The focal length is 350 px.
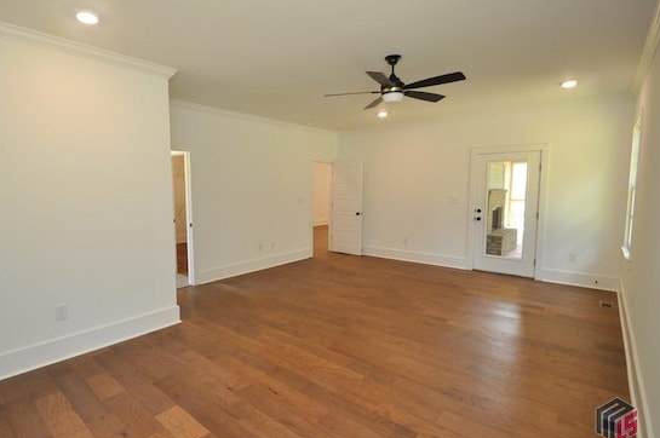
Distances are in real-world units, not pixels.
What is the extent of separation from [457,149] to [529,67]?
2625mm

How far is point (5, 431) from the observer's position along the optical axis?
2.03 m

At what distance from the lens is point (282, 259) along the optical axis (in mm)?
6605

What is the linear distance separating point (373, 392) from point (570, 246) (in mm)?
4341

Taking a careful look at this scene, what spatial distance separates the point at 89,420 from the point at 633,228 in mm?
4844

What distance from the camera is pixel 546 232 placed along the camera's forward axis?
554 cm

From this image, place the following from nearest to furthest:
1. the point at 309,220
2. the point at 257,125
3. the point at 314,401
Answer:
the point at 314,401 → the point at 257,125 → the point at 309,220

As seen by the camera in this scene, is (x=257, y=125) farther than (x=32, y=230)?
Yes

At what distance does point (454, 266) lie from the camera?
252 inches

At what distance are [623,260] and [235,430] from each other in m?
4.93

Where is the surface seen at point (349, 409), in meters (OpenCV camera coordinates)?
(0.12, 1.28, 2.36)

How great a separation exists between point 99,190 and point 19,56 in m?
1.16

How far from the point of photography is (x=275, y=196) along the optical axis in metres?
6.34

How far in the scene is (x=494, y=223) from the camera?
6.06 m

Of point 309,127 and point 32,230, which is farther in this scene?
point 309,127

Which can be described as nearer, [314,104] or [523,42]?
[523,42]

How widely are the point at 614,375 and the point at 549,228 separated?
305 cm

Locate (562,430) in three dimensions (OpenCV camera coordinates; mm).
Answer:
(1407, 1287, 2243)

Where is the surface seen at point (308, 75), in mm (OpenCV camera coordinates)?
(-245, -1536, 3714)

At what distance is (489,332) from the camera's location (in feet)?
12.0

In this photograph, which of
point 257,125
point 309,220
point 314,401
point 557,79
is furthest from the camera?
point 309,220

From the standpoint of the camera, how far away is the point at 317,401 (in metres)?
2.44

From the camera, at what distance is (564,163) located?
533 centimetres
